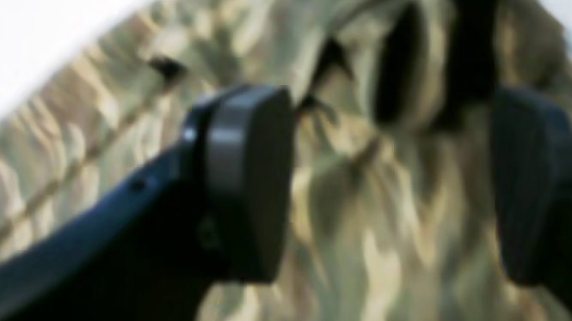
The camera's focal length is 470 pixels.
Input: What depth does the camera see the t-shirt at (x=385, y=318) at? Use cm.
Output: About 19.7 centimeters.
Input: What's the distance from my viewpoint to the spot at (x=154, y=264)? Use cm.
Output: About 8.1 centimeters.
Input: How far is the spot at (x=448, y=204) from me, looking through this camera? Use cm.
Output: About 18.7 centimeters.
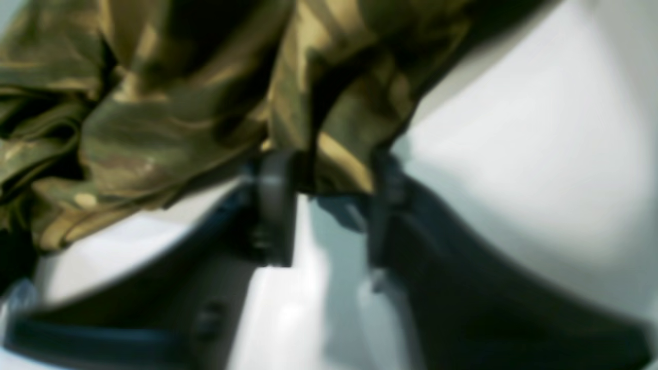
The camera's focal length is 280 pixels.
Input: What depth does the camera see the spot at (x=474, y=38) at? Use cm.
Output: About 10.6 centimeters.
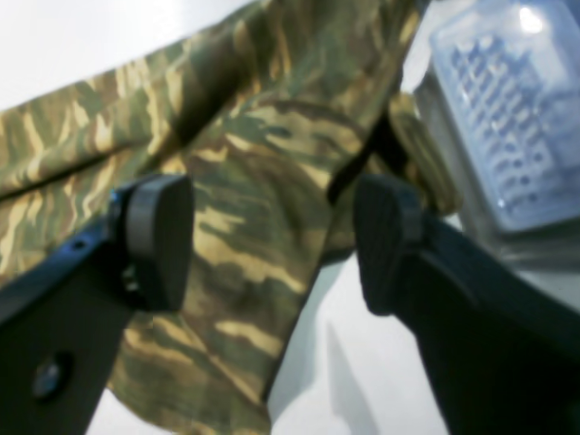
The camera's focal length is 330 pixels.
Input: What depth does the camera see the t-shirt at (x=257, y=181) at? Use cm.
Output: About 22.7 centimeters.
